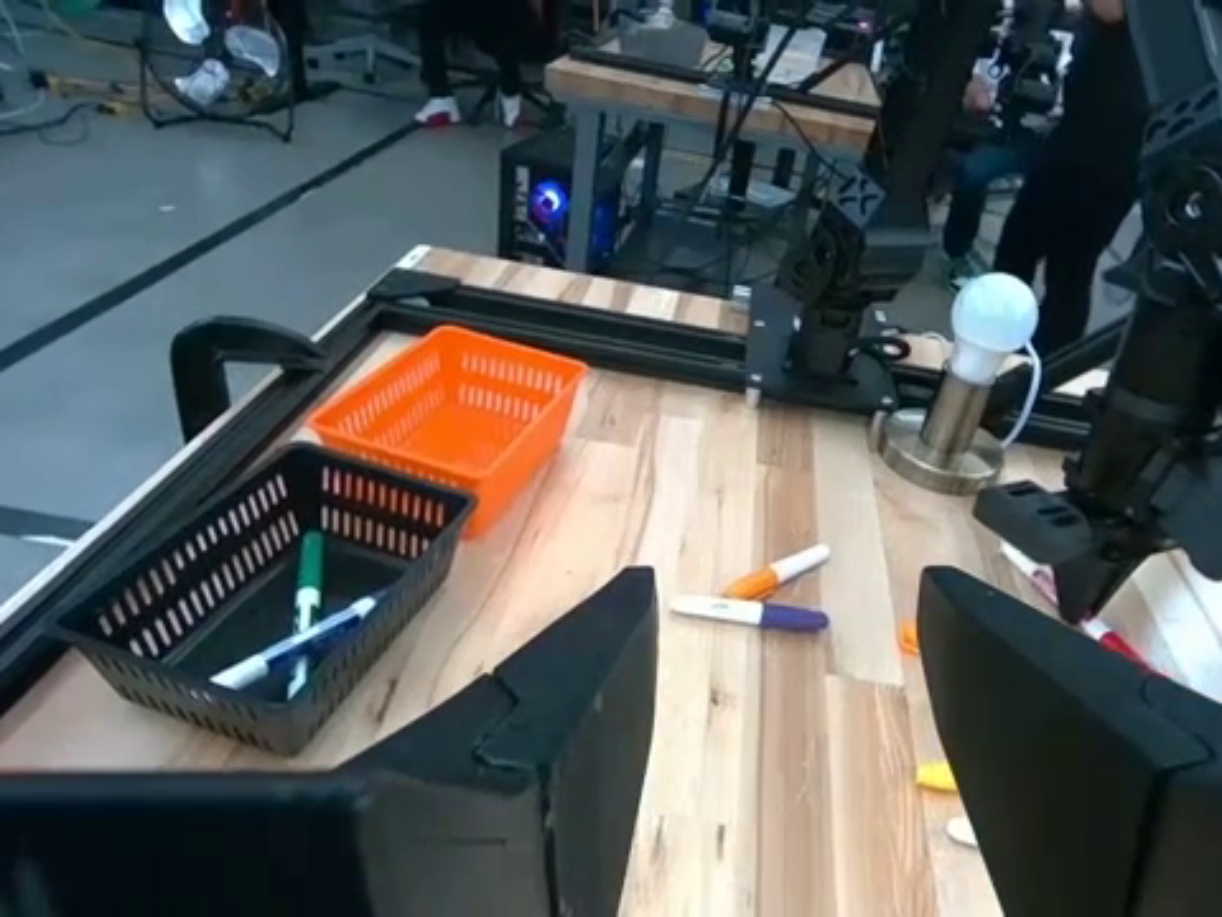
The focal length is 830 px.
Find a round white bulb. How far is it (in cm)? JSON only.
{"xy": [996, 304], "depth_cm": 55.9}
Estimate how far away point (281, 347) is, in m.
0.562
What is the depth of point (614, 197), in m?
2.450
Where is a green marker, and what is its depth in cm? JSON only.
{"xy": [311, 561], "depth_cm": 43.4}
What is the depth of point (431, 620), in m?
0.428
